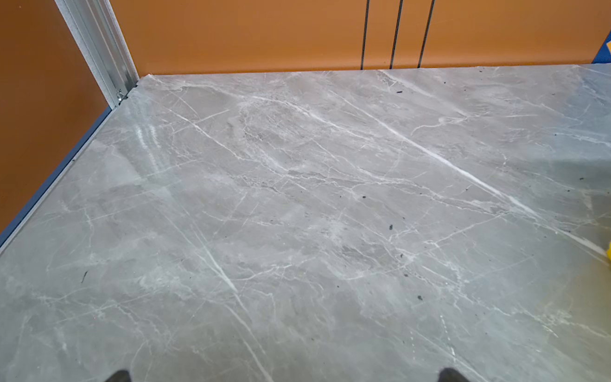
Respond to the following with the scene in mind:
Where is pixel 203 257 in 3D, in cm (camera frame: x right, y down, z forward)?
(-7.4, 4.5, 21.8)

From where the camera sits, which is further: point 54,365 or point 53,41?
point 53,41

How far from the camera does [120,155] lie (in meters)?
0.30

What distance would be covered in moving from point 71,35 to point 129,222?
28.9 centimetres

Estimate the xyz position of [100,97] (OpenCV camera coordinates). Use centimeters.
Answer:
(-28.9, -12.2, 43.1)

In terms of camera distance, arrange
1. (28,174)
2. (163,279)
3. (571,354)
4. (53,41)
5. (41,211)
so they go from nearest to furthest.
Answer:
(571,354) → (163,279) → (41,211) → (28,174) → (53,41)

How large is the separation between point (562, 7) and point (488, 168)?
24.9 cm

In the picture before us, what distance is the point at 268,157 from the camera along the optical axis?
0.29 meters

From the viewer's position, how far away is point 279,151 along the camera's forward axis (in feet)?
0.97

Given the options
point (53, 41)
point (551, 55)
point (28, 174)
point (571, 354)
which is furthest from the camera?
point (551, 55)

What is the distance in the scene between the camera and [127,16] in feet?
1.35

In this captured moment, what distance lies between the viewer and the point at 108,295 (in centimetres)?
20.0

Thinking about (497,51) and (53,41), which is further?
(497,51)

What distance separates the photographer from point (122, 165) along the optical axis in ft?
0.97

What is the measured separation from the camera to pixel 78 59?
0.40m

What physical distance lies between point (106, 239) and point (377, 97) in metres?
0.29

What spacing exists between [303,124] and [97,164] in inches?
8.17

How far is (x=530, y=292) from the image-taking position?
19.2 centimetres

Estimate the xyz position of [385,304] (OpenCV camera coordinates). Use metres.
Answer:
(0.049, 0.065, 0.190)

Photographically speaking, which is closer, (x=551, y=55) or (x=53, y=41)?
(x=53, y=41)

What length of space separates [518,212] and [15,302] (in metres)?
0.36

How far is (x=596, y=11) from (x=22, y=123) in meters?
0.64

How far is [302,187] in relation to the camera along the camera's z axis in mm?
262
